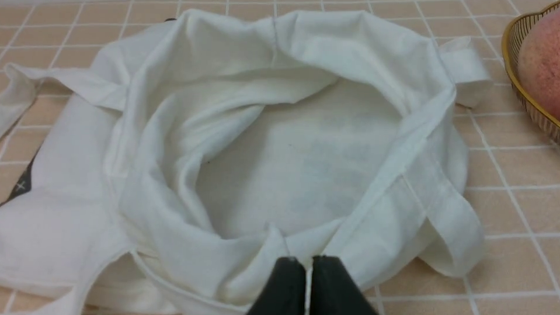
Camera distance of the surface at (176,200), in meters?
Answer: ~0.257 meters
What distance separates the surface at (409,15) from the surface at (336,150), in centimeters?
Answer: ~22.4 centimeters
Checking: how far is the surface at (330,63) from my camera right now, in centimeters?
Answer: ~35.5 centimeters
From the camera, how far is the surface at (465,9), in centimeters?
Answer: ~52.5 centimeters
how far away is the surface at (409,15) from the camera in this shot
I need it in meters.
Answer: ~0.518 meters
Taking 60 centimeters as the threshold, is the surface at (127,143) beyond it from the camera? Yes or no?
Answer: no
